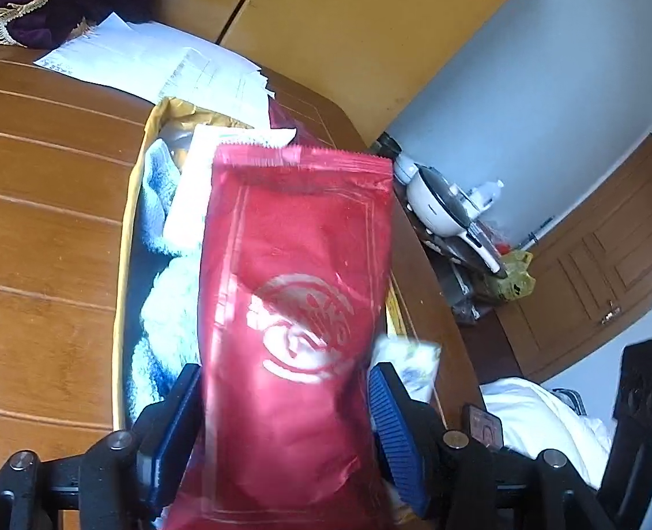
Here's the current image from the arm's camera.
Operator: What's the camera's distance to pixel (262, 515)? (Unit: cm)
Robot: ~9.2cm
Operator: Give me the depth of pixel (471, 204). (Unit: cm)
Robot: ~164.1cm
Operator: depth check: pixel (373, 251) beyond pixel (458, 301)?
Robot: No
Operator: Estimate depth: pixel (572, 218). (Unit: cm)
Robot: ~227.2cm
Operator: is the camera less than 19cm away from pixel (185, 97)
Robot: No
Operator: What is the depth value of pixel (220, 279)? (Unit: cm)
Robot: ~11.7cm
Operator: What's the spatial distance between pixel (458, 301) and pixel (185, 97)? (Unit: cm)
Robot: ~169.3cm
